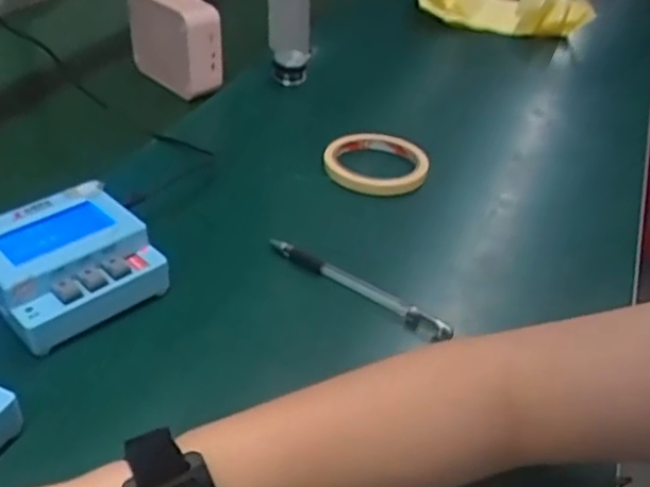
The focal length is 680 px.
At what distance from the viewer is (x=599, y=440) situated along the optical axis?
31.7 cm

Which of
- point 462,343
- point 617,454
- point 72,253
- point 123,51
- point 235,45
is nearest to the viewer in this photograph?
point 617,454

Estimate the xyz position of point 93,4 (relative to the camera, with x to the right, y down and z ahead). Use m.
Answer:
(-0.421, -0.434, 1.236)

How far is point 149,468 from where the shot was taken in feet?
0.923

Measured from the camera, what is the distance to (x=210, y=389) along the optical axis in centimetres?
64.1

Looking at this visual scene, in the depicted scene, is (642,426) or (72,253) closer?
(642,426)

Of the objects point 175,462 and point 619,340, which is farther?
point 619,340

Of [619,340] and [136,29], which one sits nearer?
[619,340]

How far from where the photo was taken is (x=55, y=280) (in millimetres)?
433

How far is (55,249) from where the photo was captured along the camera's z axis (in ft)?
1.466

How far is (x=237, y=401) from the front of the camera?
2.034ft

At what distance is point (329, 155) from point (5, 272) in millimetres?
302

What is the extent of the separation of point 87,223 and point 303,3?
49.6 centimetres

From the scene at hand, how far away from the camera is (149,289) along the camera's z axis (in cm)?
46.6

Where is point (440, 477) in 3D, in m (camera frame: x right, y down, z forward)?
(0.058, 0.117, 0.338)

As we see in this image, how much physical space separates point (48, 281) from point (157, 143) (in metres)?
0.255

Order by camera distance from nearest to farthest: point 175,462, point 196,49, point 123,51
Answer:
1. point 175,462
2. point 196,49
3. point 123,51

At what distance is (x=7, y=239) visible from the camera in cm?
45.2

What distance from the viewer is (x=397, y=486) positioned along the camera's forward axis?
1.087 feet

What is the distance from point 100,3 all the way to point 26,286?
37.77 inches

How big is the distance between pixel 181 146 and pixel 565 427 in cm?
44.0

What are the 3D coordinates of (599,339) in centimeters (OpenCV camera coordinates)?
(13.3, 4.7, 32.9)
